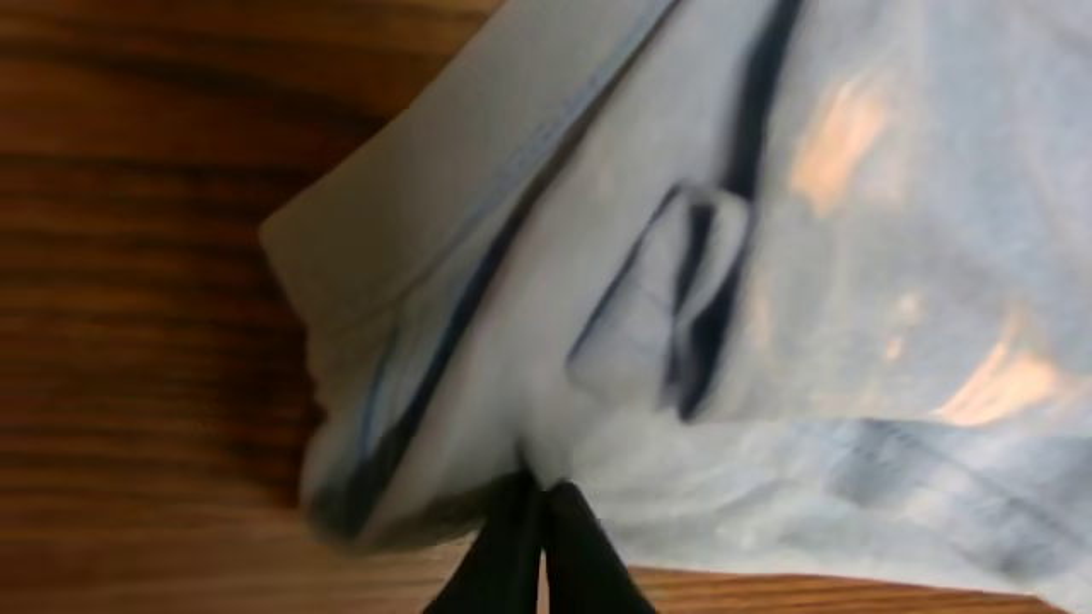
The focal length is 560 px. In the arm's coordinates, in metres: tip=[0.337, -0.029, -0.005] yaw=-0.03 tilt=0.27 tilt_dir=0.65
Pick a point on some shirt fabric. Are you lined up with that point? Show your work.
Shirt fabric: at (819, 256)
Going straight down, the gripper lands at: (536, 485)
Gap right in the picture: about 0.051 m
Gap up in the picture: about 0.041 m
Picture right, in the arm's axes = (cos(yaw), sin(yaw)) = (cos(-0.03), sin(-0.03)) = (1.000, -0.030)
Picture up, in the arm's axes = (-sin(yaw), cos(yaw)) = (0.030, 1.000)
Move = gap right * picture right + gap up * picture up = 0.051 * (1.000, -0.030) + 0.041 * (0.030, 1.000) = (0.052, 0.039) m
New position = tip + move = (0.337, -0.029) + (0.052, 0.039) = (0.389, 0.010) m
Length of the move = sqrt(0.052^2 + 0.039^2) = 0.065 m
Lined up (within 0.02 m)? 0.065 >= 0.02, so no
